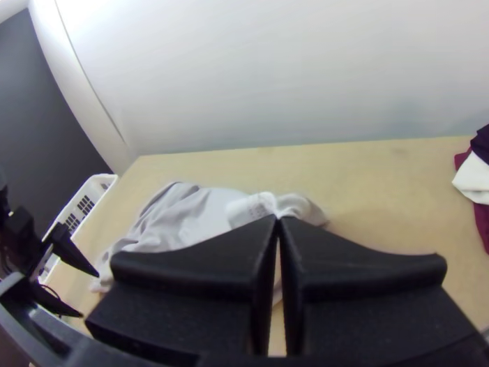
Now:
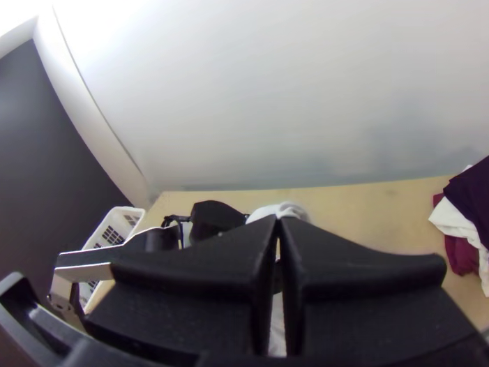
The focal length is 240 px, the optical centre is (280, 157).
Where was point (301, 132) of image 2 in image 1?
[291, 81]
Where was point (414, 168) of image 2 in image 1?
[426, 133]
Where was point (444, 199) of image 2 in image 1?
[472, 156]
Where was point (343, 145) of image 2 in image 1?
[342, 98]
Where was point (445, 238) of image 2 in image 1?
[475, 207]
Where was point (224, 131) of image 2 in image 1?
[205, 84]
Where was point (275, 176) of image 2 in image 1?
[261, 138]
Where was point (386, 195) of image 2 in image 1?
[395, 154]
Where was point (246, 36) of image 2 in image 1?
out of view
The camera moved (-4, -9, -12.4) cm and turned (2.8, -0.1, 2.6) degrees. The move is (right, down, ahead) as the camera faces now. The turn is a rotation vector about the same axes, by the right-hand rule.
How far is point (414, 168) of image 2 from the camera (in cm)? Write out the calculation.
In image 1: (426, 133)
Lens distortion: too large to triangulate
Depth ≈ 67.2 cm
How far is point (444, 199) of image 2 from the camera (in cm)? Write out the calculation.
In image 1: (472, 156)
Lens distortion: too large to triangulate
Depth ≈ 41.5 cm
